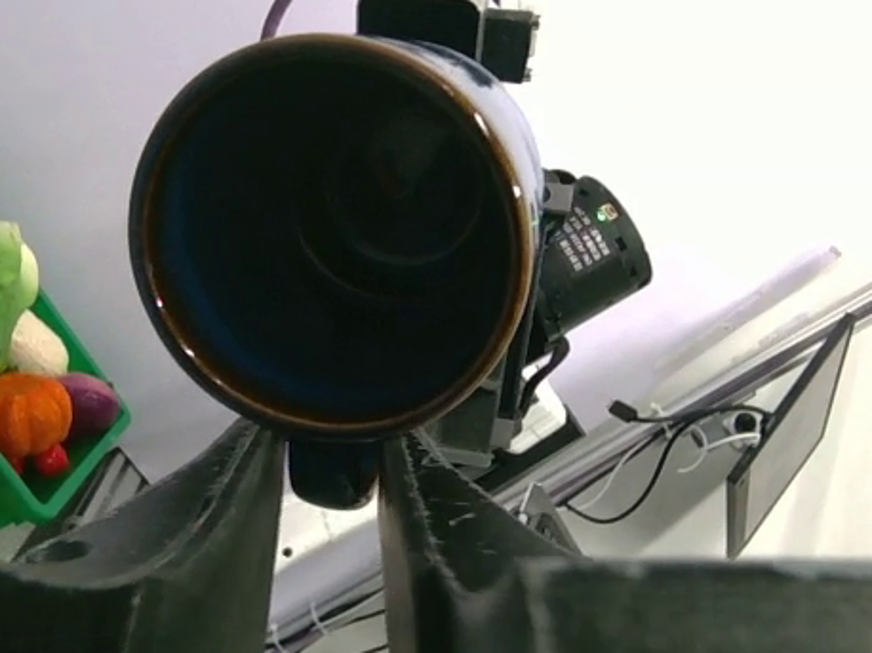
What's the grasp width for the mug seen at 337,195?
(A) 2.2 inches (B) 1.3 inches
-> A
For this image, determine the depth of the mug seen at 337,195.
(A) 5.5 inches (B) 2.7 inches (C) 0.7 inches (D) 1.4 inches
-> A
